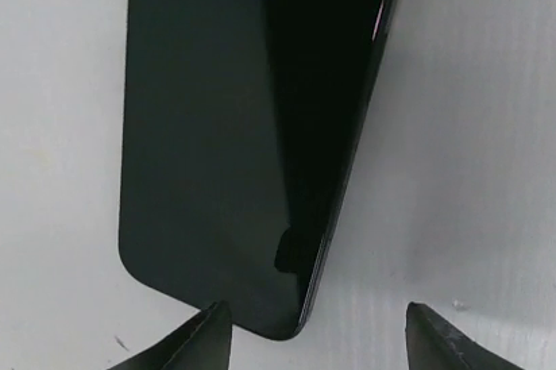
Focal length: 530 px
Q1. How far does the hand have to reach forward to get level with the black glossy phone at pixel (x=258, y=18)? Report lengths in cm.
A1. Roughly 5.2 cm

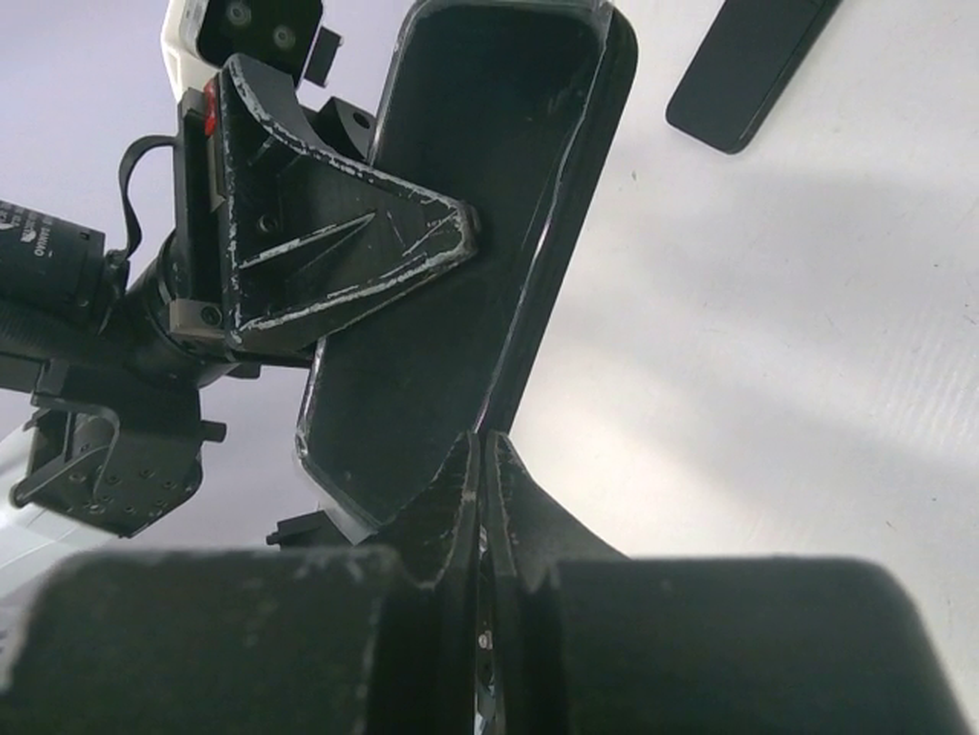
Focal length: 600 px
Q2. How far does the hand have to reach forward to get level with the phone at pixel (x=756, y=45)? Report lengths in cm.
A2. Roughly 27.8 cm

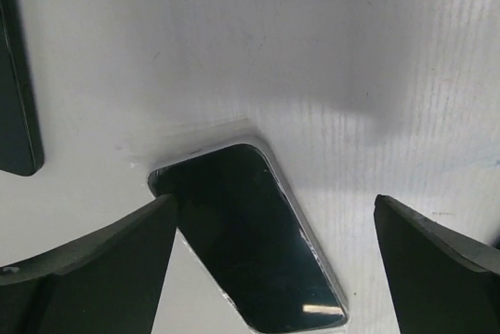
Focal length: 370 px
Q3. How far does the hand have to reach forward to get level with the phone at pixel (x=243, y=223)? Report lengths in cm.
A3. Roughly 2.3 cm

